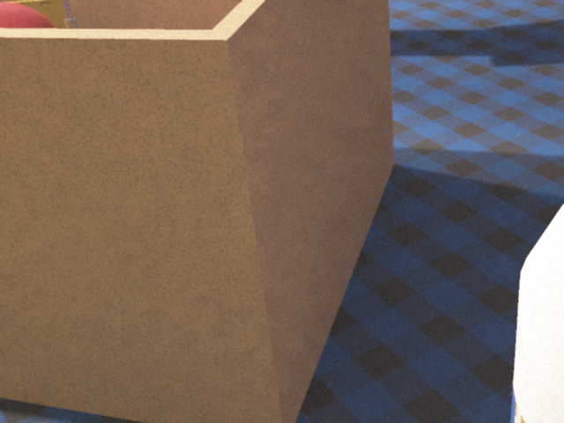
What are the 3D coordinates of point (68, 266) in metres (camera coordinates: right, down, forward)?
(-0.104, 0.027, 0.397)

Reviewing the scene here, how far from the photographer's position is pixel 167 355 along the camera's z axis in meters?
0.41

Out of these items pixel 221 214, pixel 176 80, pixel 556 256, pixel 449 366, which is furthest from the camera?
pixel 449 366

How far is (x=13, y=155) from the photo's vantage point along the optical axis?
1.209 ft

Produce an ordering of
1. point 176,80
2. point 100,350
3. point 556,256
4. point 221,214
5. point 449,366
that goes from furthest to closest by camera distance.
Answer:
point 449,366 > point 100,350 > point 221,214 > point 176,80 > point 556,256

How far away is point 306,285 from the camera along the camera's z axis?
0.43m

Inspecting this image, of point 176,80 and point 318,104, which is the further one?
point 318,104

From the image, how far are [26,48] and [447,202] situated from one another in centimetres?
35.6

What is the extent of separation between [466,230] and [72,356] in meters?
0.28

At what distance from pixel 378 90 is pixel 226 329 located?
255 mm

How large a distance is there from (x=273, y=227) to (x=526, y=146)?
0.35 m

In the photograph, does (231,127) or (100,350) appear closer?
(231,127)

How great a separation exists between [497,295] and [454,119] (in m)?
0.25

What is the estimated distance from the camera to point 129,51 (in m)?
0.32

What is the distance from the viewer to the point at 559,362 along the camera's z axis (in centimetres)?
19.9

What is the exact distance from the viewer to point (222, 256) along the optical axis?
36.4 cm

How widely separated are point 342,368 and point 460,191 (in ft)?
0.68

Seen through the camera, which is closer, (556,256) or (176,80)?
(556,256)

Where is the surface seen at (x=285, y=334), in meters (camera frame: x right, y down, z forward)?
(0.002, 0.061, 0.406)

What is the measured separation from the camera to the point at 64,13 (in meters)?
0.58

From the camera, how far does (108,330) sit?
16.28 inches

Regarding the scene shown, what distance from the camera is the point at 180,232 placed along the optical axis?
0.36 metres

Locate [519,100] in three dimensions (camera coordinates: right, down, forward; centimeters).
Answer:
(21.4, -10.0, 73.4)
